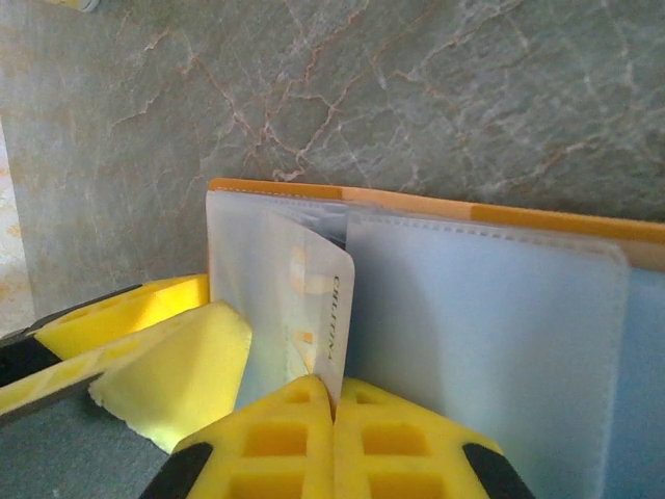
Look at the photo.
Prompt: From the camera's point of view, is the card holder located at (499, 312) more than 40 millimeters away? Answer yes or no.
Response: yes

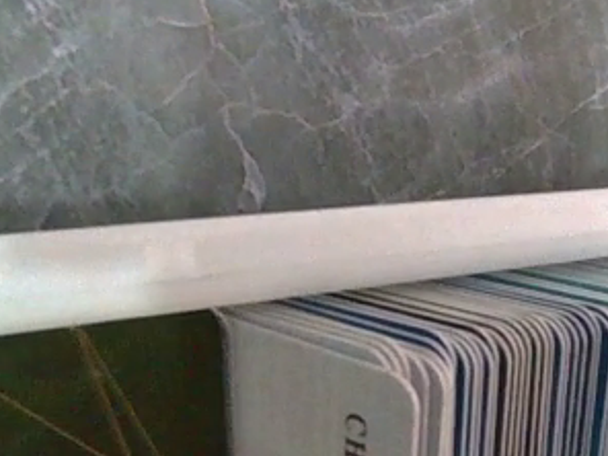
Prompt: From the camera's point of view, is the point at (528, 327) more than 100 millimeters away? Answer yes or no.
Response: no

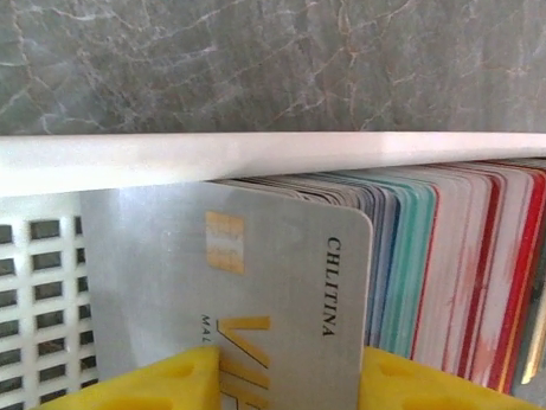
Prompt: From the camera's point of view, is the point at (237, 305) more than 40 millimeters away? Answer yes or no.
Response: yes

